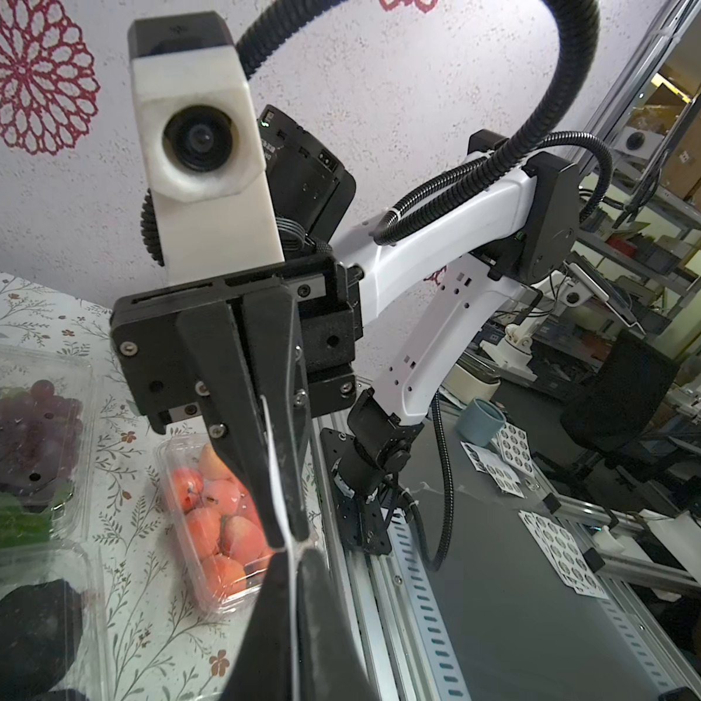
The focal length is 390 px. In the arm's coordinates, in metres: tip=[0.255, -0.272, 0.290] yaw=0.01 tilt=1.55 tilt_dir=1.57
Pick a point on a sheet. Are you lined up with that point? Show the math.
Sheet: at (279, 496)
Where the gripper would land, going straight down: below the picture
Offset right in the picture ≈ -0.007 m
Offset up in the picture ≈ 0.020 m
Picture right, in the arm's axes = (cos(yaw), sin(yaw)) = (cos(0.01), sin(0.01)) = (1.000, 0.010)
Picture up, in the arm's axes = (-sin(yaw), cos(yaw)) = (-0.010, 1.000)
Move = offset right × picture right + offset up × picture up = -0.007 × (1.000, 0.010) + 0.020 × (-0.010, 1.000) = (-0.007, 0.020) m
Goal = tip + move = (0.255, -0.272) + (-0.007, 0.020) = (0.248, -0.252) m
Distance to move = √((-0.007)² + 0.020²) = 0.021 m
Lined up (within 0.02 m)? 0.021 ≥ 0.02, so no
